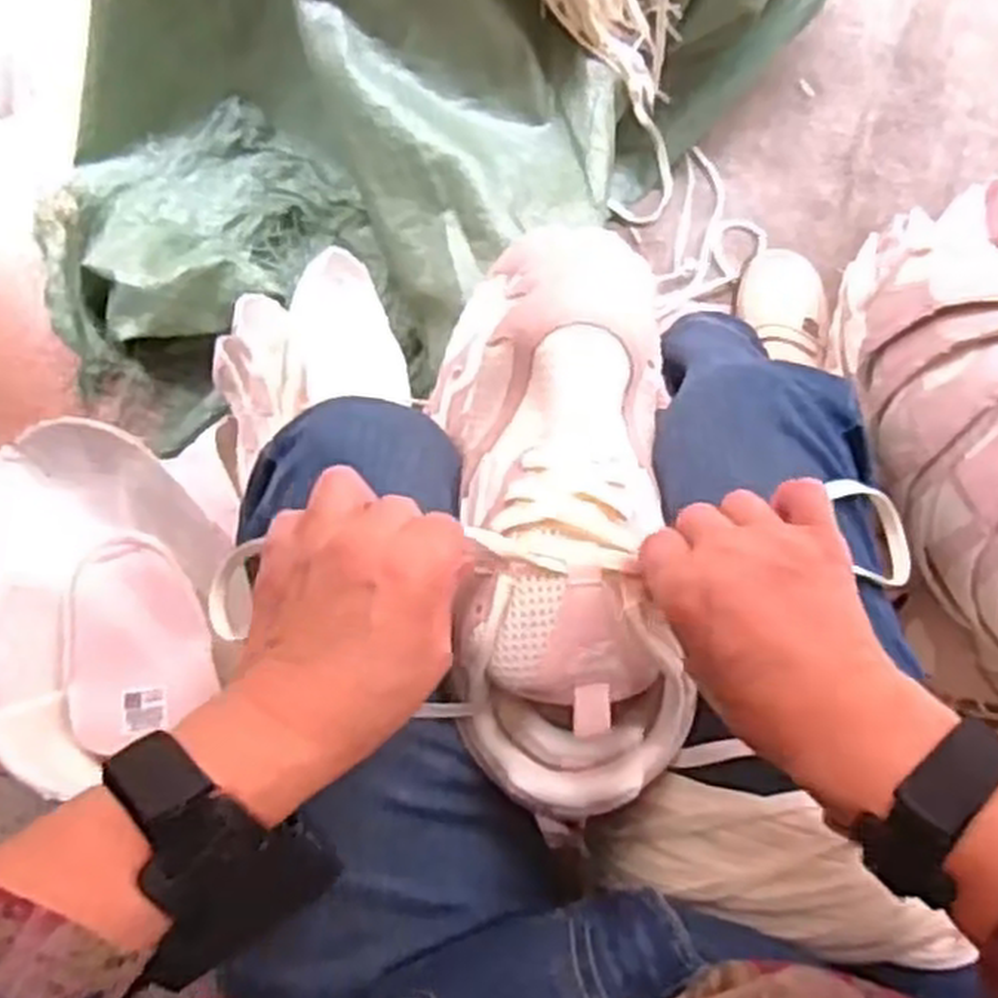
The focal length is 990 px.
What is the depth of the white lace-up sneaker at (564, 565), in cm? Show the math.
Edges: (530, 230), (587, 820)
Actual size parallel to the image plane ~ 27.9 cm
Size in the image = sqrt((587 - 530)**2 + (820 - 230)**2) = 593 px
Distance = focal length * actual size / size in the image = 990 * 27.9 / 593 = 46.6 cm
